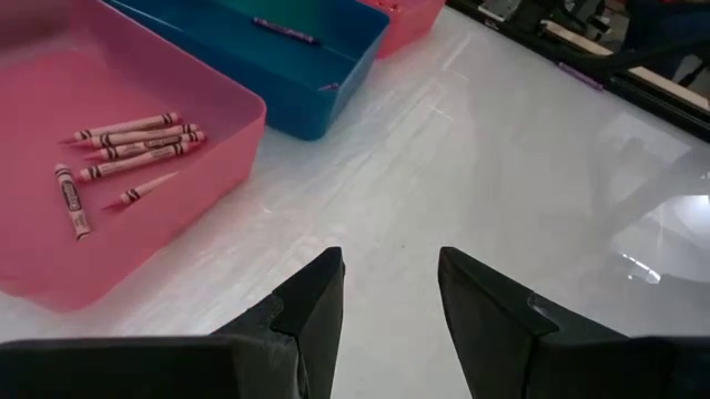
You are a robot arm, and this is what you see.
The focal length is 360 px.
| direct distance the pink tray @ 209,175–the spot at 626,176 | 516 mm |
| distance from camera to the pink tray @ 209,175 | 245 mm |
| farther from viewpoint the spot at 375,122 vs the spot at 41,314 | The spot at 375,122 |
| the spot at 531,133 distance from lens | 484 mm |
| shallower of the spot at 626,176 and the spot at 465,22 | The spot at 626,176 |
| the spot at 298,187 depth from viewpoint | 319 mm |
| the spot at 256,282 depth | 257 mm |
